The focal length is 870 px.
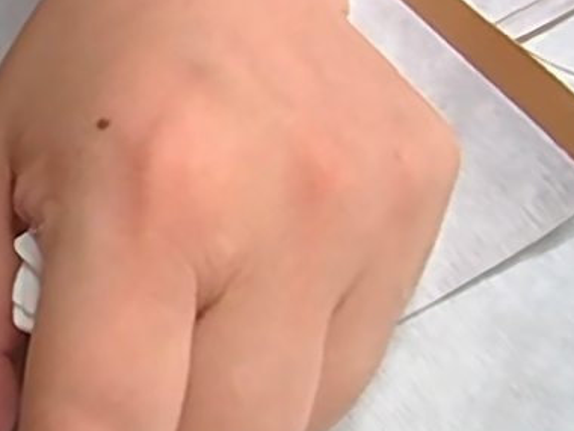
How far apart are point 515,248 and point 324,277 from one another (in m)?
0.064

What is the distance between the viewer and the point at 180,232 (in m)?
0.122

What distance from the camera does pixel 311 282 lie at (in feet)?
0.436

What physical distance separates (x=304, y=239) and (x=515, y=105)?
0.083m

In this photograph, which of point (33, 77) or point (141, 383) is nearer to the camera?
point (141, 383)

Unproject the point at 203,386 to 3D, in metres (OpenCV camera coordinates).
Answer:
(-0.012, 0.024, 0.125)

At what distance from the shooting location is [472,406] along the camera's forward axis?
17.3 centimetres

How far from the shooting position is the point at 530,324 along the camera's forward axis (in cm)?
18.1

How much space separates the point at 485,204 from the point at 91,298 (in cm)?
9.7

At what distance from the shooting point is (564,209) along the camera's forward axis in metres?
0.185

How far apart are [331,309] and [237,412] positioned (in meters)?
0.022

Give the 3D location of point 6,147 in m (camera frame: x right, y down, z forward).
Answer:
(-0.049, -0.012, 0.146)

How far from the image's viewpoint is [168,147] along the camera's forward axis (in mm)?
122

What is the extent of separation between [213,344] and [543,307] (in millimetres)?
82

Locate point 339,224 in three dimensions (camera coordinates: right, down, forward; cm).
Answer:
(0.7, 0.1, 13.4)

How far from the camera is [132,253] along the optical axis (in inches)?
4.73

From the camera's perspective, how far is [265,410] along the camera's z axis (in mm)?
129

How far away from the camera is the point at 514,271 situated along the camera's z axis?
0.607 ft

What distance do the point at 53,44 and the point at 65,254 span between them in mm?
44
